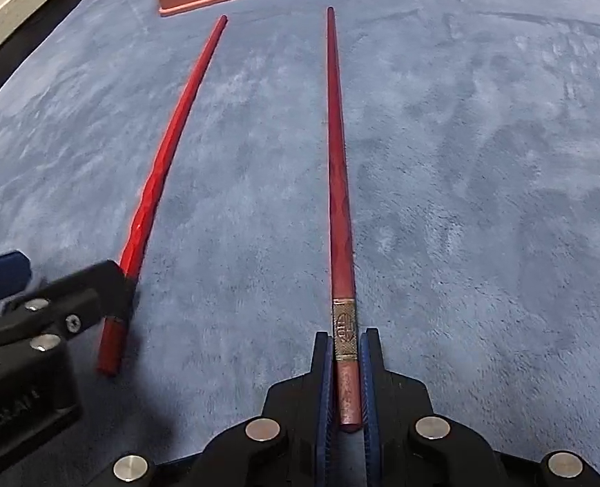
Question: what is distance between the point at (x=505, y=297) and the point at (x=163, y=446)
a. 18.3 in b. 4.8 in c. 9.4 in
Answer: b

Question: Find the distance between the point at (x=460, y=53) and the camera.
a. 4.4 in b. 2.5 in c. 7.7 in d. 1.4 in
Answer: c

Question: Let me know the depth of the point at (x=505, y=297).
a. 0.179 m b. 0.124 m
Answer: b

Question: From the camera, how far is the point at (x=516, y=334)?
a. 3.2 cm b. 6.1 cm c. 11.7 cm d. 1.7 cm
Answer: c

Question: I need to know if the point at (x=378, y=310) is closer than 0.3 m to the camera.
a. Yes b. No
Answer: a

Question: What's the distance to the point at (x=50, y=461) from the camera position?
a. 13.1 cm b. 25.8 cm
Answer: a

